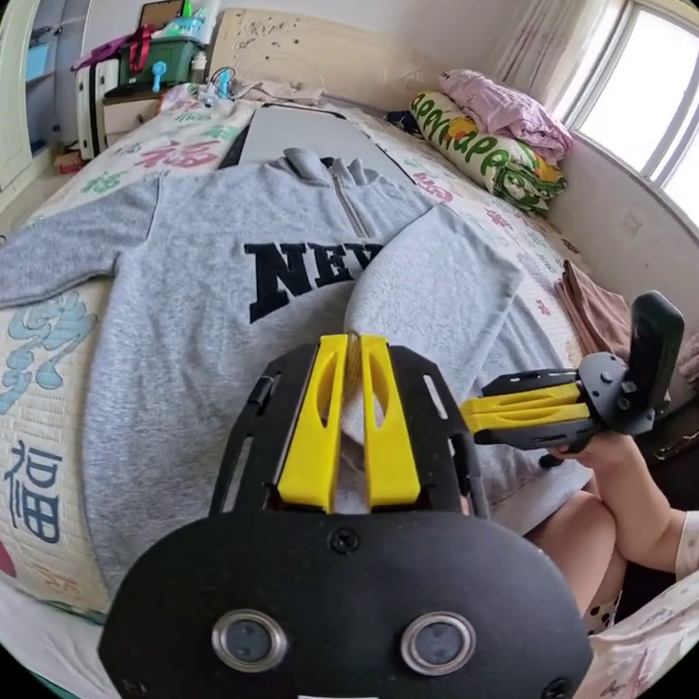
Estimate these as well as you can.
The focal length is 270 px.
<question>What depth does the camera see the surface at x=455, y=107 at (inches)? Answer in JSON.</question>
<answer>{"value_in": 51.3}</answer>
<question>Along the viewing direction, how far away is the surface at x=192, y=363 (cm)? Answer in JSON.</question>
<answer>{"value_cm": 27.9}</answer>
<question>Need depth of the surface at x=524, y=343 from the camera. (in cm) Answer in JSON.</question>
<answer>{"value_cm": 47.0}</answer>
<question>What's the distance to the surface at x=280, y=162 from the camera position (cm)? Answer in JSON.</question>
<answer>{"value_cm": 56.0}</answer>
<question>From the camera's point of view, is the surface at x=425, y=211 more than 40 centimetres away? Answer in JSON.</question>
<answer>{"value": true}</answer>
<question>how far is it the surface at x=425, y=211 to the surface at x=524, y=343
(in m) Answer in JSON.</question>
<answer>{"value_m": 0.431}</answer>
